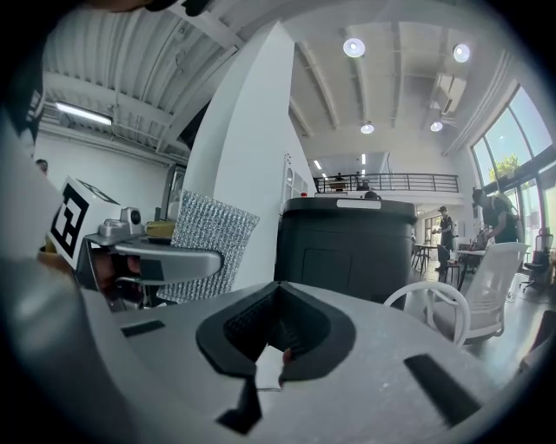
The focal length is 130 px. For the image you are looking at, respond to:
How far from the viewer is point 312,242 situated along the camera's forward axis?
440 millimetres

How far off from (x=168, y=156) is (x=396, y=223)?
12.293 ft

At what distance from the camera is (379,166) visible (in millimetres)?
5078

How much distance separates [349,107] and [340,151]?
1.943m

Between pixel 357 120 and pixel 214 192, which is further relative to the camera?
pixel 357 120

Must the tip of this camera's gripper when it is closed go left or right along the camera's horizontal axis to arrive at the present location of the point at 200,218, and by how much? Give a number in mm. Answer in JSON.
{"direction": "left", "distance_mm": 77}

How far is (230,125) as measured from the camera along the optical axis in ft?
0.819

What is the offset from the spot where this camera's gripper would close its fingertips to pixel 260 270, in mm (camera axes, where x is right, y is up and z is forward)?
(-54, -105, 255)

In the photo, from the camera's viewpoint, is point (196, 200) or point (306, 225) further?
point (306, 225)

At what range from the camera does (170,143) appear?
74.86 inches

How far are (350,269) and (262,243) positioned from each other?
300mm

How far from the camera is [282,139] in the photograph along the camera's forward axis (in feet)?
1.456

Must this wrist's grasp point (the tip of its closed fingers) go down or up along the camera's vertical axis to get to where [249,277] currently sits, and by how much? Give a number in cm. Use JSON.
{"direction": "down", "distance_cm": 10.7}

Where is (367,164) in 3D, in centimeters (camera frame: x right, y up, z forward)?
(409.5, 251.5, 534.5)

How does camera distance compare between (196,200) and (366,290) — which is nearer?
(196,200)

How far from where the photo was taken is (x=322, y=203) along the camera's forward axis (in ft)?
1.275

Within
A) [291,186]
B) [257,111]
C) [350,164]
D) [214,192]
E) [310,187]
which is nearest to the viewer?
[214,192]

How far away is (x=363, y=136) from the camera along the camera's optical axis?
455.1cm

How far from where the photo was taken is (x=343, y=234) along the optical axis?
0.409 metres

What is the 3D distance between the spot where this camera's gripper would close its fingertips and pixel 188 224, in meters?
0.100

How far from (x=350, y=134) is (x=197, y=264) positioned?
6.641 meters

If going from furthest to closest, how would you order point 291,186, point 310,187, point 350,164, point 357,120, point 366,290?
1. point 350,164
2. point 357,120
3. point 310,187
4. point 291,186
5. point 366,290

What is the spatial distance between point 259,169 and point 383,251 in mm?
475

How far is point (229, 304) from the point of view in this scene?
6.3cm

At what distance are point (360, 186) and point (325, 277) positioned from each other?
648.0cm

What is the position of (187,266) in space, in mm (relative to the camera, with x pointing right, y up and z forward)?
(-83, -44, 97)

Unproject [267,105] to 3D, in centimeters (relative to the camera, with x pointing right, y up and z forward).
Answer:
(-4.6, 36.9, 35.3)
